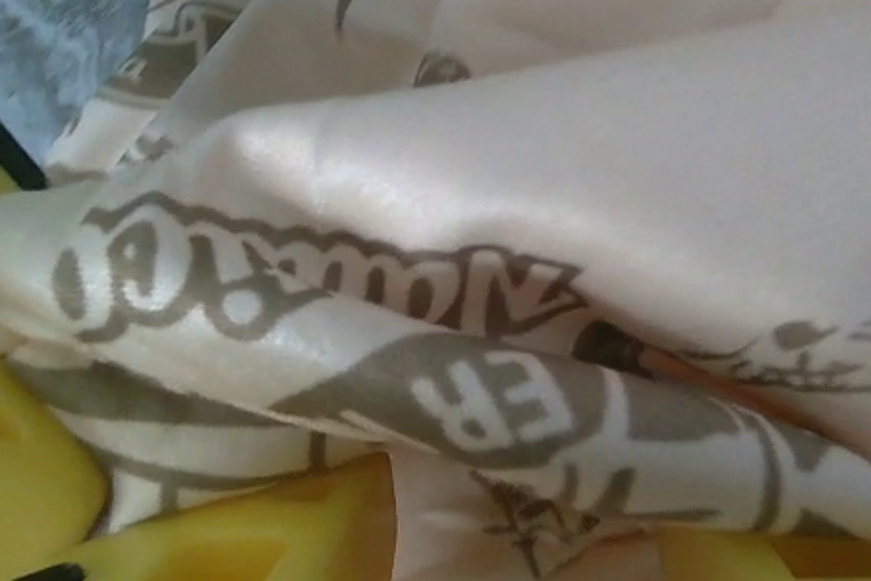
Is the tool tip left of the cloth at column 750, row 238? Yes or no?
yes
